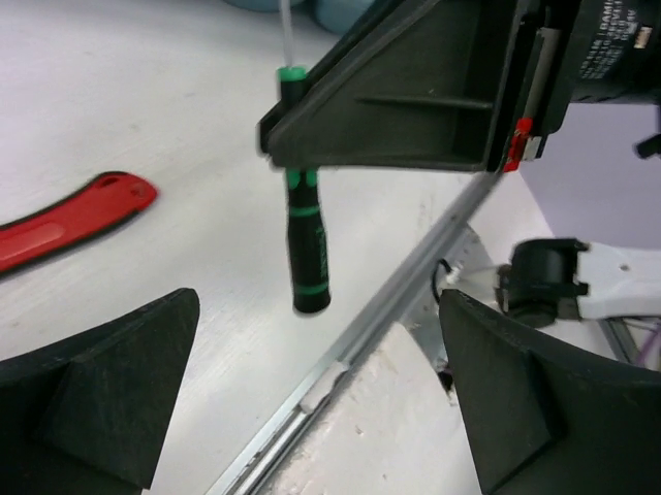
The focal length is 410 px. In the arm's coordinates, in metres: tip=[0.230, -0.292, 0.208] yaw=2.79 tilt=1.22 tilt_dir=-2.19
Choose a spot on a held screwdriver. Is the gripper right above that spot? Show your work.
Held screwdriver: at (307, 242)
Where the gripper would land: (300, 300)
Gap right in the image ≈ -0.003 m
Gap up in the image ≈ 0.020 m
Image right, in the arm's axes = (cos(yaw), sin(yaw)) = (cos(2.79), sin(2.79)) = (-0.939, 0.344)
Image up, in the arm's axes = (-sin(yaw), cos(yaw)) = (-0.344, -0.939)
Move = gap right * image right + gap up * image up = -0.003 * (-0.939, 0.344) + 0.020 * (-0.344, -0.939) = (-0.004, -0.020) m
Target = tip + move = (0.230, -0.292) + (-0.004, -0.020) = (0.226, -0.312) m
Distance to move = sqrt((-0.004)^2 + (-0.020)^2) = 0.02040 m
Lined up (within 0.02 m)? 0.02040 >= 0.02, so no
